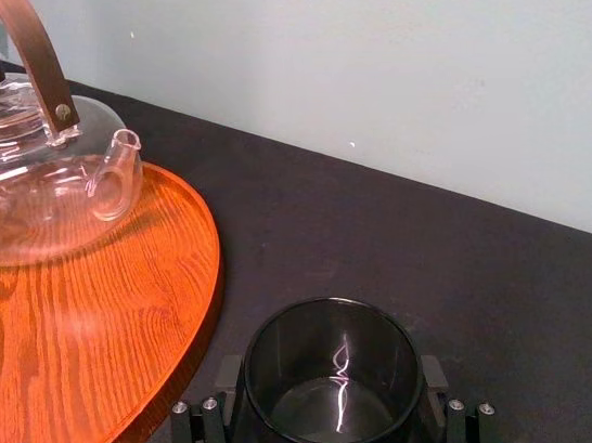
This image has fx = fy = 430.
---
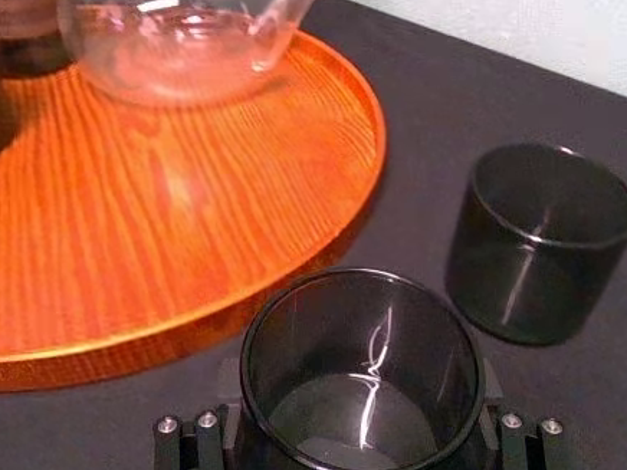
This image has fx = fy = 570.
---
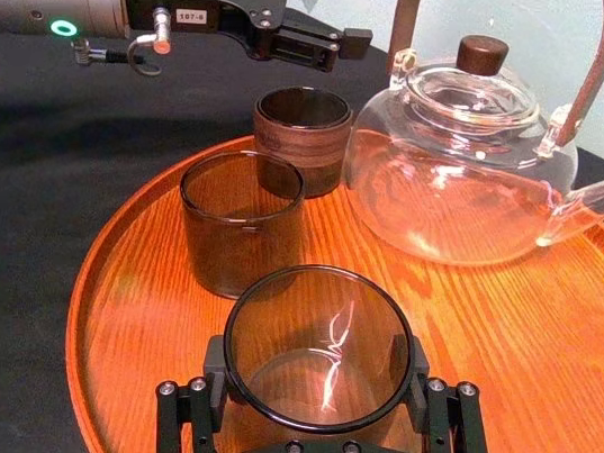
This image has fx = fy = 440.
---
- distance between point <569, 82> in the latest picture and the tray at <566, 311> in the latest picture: 26.7 cm
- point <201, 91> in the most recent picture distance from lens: 47.4 cm
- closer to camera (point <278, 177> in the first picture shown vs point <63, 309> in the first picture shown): Point <63, 309> in the first picture shown
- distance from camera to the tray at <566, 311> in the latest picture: 25.2 cm
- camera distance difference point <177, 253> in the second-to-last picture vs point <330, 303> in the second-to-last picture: 7.1 cm
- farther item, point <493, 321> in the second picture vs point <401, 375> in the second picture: Point <493, 321> in the second picture
